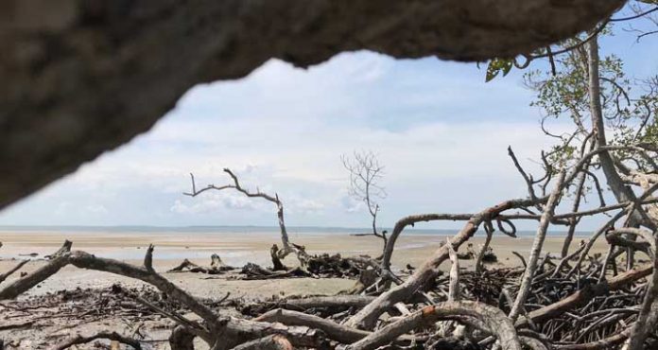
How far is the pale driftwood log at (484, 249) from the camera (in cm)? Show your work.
Opposite edges: (490, 220), (477, 271)
Real size ≈ 37.0 cm
Apparent size = √((490 - 477)² + (271 - 220)²) = 53 px
Focal length ≈ 650 px
Distance = focal length × real size / apparent size = 650 × 37.0 / 53 = 453.8 cm
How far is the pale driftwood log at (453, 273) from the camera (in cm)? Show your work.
Opposite edges: (450, 238), (451, 300)
Real size ≈ 33.1 cm
Apparent size = √((451 - 450)² + (300 - 238)²) = 62 px
Distance = focal length × real size / apparent size = 650 × 33.1 / 62 = 347.0 cm
